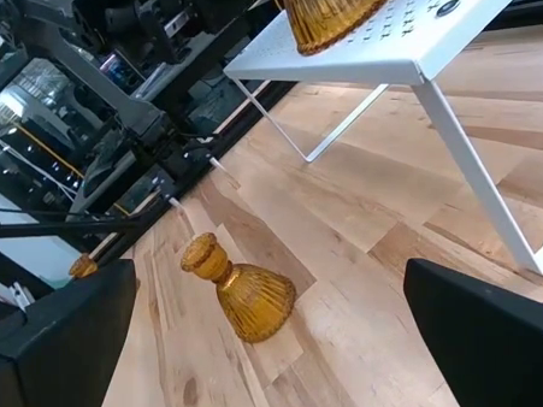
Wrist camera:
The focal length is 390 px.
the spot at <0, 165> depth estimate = 3.13 meters
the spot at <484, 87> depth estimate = 0.38 meters
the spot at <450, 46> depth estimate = 0.16 meters
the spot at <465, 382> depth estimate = 0.09 meters
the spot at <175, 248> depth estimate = 0.60 meters
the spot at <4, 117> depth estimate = 3.03 meters
